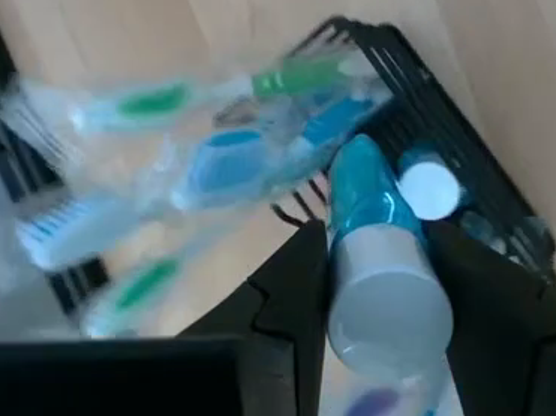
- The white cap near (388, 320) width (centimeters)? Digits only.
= 2.0
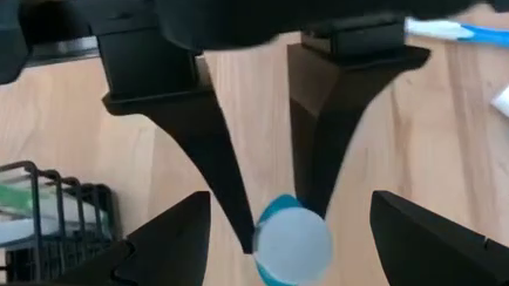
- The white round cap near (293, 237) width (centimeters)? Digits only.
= 2.2
